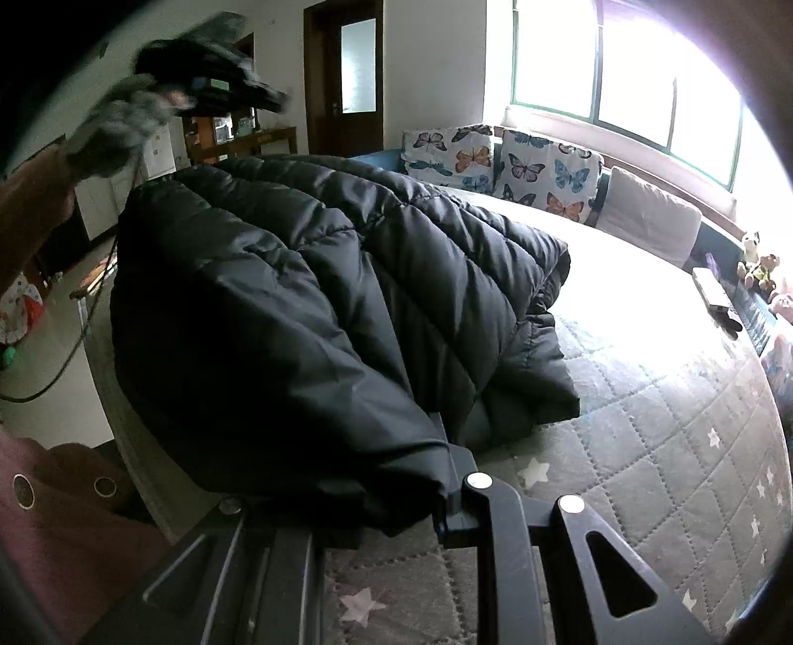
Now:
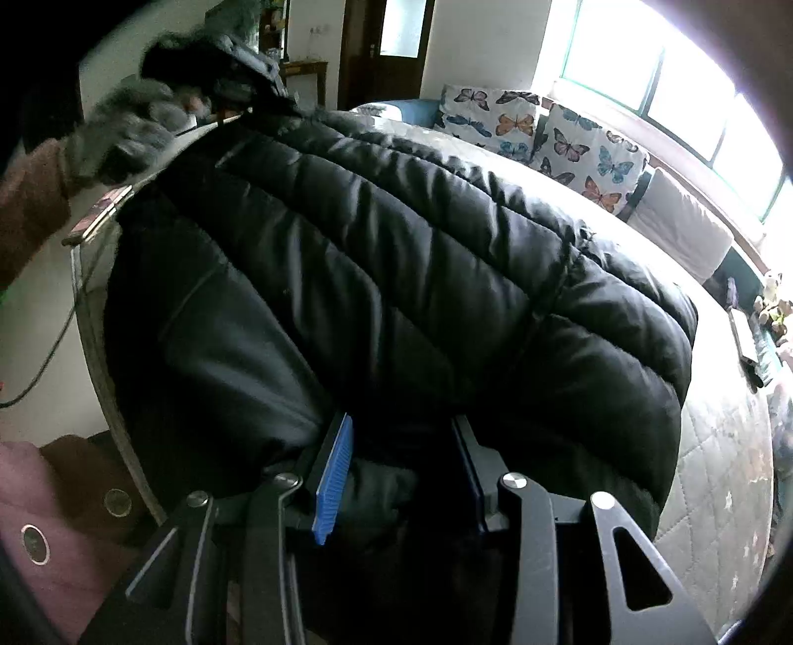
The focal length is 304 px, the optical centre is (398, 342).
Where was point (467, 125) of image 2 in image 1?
[428, 168]
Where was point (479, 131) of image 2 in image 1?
[440, 172]
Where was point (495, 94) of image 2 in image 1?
[449, 132]
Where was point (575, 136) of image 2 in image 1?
[529, 156]
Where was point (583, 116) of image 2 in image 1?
[534, 135]
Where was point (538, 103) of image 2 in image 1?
[491, 133]
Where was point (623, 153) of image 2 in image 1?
[577, 161]
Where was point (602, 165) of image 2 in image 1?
[559, 178]
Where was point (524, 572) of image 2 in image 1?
on the gripper
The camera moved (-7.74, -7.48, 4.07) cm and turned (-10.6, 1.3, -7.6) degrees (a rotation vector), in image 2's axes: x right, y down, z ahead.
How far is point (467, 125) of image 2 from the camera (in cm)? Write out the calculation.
Same point in image 1: (428, 168)
Lens distortion: too large to triangulate
Estimated depth ≈ 129.5 cm
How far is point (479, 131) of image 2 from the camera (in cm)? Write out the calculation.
Same point in image 1: (440, 172)
Lens distortion: too large to triangulate
Estimated depth ≈ 128.6 cm
